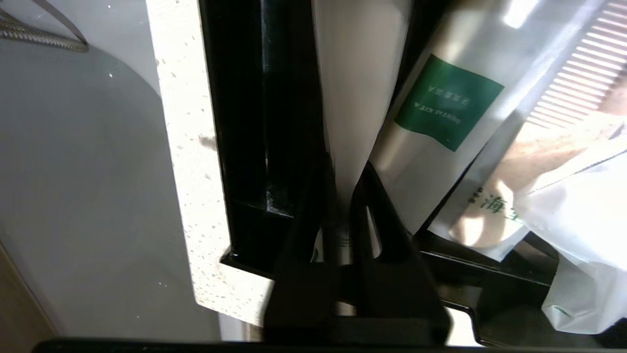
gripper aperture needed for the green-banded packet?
2.7 centimeters
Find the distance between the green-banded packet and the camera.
11.5 centimeters
